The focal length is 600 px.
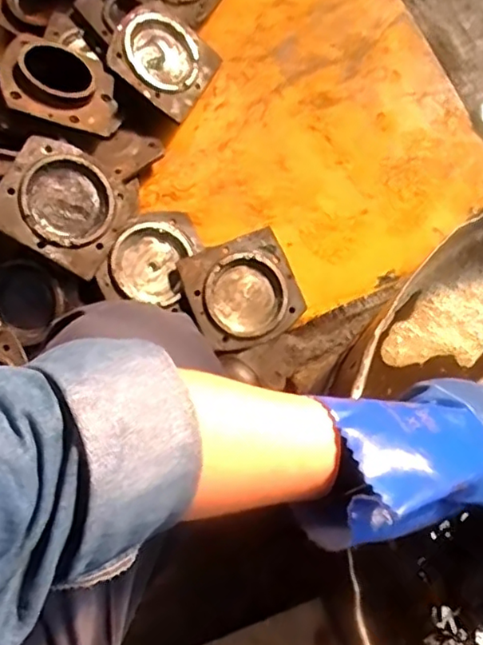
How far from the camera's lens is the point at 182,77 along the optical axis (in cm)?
98.6

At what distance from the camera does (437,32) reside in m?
1.028

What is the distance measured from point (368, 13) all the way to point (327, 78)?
0.483ft

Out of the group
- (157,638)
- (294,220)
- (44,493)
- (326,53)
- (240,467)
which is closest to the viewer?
(44,493)

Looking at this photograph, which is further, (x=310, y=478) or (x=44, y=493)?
(x=310, y=478)

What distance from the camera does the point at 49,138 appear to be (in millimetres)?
856

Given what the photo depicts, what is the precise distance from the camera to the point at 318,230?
0.930 metres

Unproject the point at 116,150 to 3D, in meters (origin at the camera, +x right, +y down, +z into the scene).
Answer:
(-0.197, -0.271, 0.959)

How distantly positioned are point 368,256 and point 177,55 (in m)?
0.450

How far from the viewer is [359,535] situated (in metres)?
0.333

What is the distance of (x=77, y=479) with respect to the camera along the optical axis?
255 millimetres

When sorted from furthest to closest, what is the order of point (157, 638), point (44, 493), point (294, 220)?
point (294, 220) → point (157, 638) → point (44, 493)

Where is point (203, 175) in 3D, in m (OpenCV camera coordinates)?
(-0.061, -0.231, 0.957)

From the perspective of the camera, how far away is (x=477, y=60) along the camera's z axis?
100.7 centimetres

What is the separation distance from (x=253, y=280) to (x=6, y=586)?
2.151ft

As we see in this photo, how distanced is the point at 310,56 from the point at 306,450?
2.900 ft

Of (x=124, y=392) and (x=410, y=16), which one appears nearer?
(x=124, y=392)

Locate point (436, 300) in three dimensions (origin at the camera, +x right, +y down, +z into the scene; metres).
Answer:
(0.176, -0.019, 0.548)

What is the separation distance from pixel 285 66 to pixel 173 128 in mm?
221

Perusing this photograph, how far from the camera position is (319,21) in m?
1.054

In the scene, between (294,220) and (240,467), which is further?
(294,220)

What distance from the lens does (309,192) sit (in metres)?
0.950

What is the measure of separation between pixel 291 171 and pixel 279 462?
0.722m
